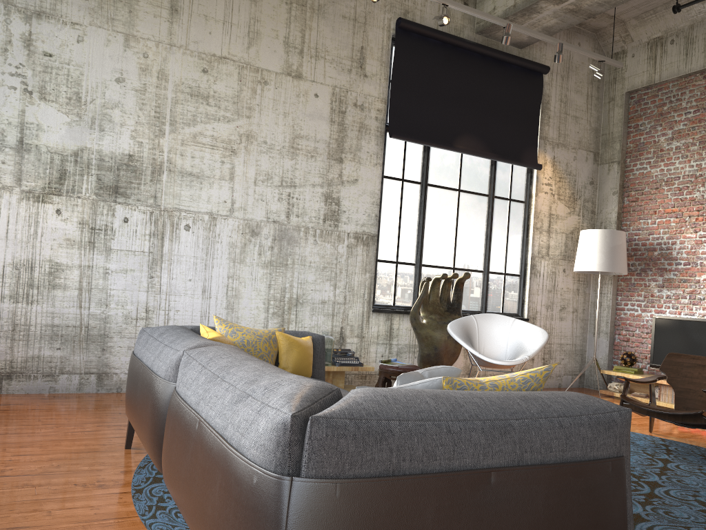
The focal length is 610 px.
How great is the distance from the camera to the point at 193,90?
6306 mm

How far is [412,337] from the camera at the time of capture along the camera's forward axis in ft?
25.1

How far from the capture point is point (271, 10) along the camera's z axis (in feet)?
21.9

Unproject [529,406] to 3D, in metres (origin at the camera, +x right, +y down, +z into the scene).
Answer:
(0.56, 0.39, 1.94)

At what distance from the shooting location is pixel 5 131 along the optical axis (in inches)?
217

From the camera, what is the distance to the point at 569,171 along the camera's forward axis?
8895 mm

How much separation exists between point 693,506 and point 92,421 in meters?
4.22

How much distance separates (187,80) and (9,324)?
2.94 m

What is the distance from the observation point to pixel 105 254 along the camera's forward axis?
5936mm

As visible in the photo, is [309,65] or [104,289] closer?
[104,289]

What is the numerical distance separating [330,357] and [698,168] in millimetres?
5433

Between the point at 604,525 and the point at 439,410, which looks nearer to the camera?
the point at 439,410

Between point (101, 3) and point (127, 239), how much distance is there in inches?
89.3

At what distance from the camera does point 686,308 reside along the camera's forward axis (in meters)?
7.94

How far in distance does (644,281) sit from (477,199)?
2.64 meters

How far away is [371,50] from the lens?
7298mm

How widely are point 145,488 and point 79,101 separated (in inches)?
160

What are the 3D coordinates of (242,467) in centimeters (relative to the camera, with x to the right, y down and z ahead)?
(-30, 50, 166)

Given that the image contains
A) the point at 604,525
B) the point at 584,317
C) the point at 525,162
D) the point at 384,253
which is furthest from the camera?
the point at 584,317

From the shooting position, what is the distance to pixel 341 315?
7.17 meters

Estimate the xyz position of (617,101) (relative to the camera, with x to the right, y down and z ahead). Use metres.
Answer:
(3.89, -2.69, 8.98)

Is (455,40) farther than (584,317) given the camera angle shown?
No

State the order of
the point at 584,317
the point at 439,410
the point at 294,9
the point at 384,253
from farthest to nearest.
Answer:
the point at 584,317 → the point at 384,253 → the point at 294,9 → the point at 439,410
